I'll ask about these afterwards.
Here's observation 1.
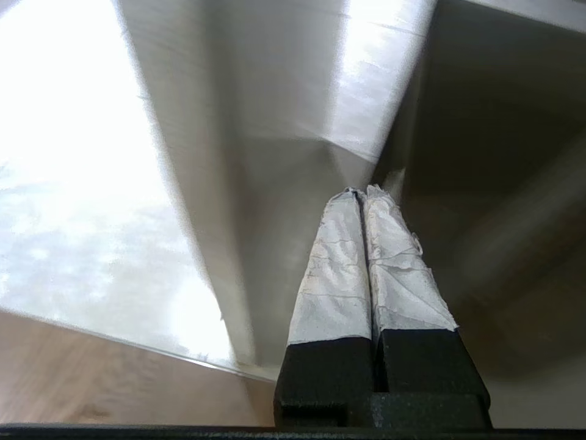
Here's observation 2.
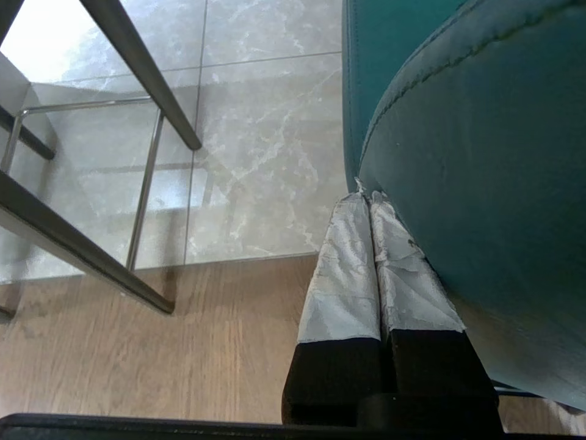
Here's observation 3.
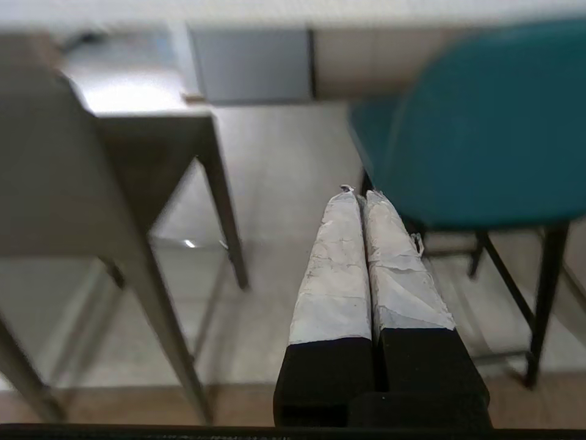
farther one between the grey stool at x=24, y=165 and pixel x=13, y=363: Pixel x=13, y=363.
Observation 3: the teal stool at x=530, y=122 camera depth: 17.6 inches.
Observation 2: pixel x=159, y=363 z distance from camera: 31.8 inches.
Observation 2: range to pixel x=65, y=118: 44.0 inches.
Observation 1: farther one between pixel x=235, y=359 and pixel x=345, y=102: Pixel x=345, y=102.
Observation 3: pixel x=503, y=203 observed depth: 21.6 inches.
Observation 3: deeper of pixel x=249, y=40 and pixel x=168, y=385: Pixel x=249, y=40.
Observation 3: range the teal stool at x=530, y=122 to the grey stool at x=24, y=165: 23.9 inches.
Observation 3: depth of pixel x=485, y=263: 50.0 inches.
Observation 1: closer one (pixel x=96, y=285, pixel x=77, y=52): Pixel x=96, y=285.
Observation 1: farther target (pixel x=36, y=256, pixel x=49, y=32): Pixel x=49, y=32.
